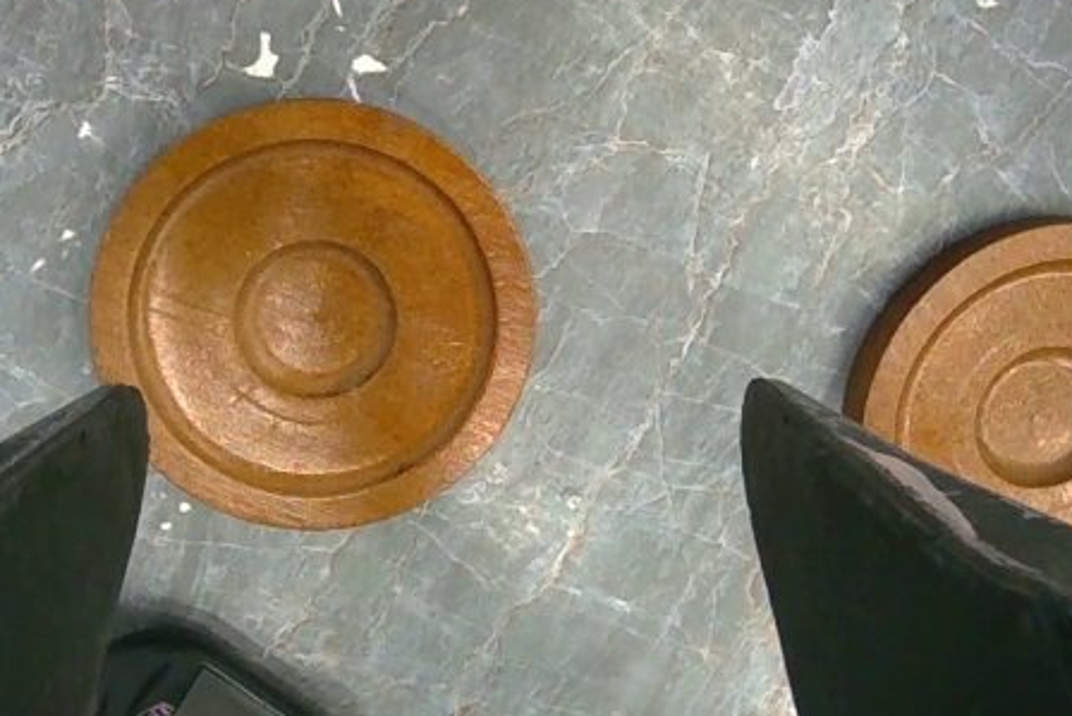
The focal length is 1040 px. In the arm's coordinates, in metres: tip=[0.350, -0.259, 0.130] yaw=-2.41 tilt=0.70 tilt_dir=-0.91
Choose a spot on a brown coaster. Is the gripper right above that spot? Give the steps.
Brown coaster: at (312, 283)
Spot straight below the gripper: (414, 269)
Error right in the image: about -0.025 m
Error up in the image: about -0.004 m
Image right, in the arm's axes = (cos(yaw), sin(yaw)) = (cos(-2.41), sin(-2.41)) = (-0.744, -0.668)
Image up, in the arm's axes = (-sin(yaw), cos(yaw)) = (0.668, -0.744)
Move = error right * image right + error up * image up = -0.025 * (-0.744, -0.668) + (-0.004) * (0.668, -0.744) = (0.016, 0.020) m
New position = tip + move = (0.350, -0.259) + (0.016, 0.020) = (0.366, -0.239) m
Distance to move = sqrt(0.016^2 + 0.020^2) = 0.026 m
Lined up (within 0.02 m)? 0.026 >= 0.02, so no
